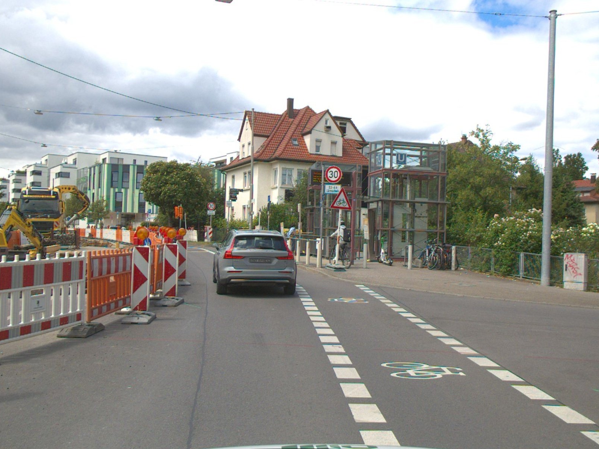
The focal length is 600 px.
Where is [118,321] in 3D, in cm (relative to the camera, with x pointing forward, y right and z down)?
(965, -290, 148)

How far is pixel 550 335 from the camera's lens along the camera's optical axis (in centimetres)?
961

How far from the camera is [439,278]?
19642mm

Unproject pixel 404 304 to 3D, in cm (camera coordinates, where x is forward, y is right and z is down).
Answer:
(1317, 228, 166)

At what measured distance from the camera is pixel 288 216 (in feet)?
147

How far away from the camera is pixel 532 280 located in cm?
2033

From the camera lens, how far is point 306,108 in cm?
6064

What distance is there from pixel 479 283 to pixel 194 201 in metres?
40.7

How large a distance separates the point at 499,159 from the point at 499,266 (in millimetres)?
18532

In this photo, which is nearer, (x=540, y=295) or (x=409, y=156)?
(x=540, y=295)

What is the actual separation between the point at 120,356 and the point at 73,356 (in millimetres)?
716

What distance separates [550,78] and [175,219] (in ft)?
169

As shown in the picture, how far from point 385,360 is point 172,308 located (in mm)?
5770

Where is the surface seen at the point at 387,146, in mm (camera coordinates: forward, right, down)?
(25674, 3736, -3167)

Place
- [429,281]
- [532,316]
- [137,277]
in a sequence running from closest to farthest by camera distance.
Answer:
1. [137,277]
2. [532,316]
3. [429,281]

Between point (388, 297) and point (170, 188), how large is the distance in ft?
141

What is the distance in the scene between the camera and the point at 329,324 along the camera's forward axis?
32.6 feet

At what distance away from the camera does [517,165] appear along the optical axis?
40.2 m

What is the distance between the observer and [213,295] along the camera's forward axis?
13.9 metres

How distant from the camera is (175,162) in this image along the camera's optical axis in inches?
2286

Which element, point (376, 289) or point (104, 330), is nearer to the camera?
point (104, 330)

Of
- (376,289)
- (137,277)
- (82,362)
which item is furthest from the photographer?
(376,289)

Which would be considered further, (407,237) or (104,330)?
(407,237)
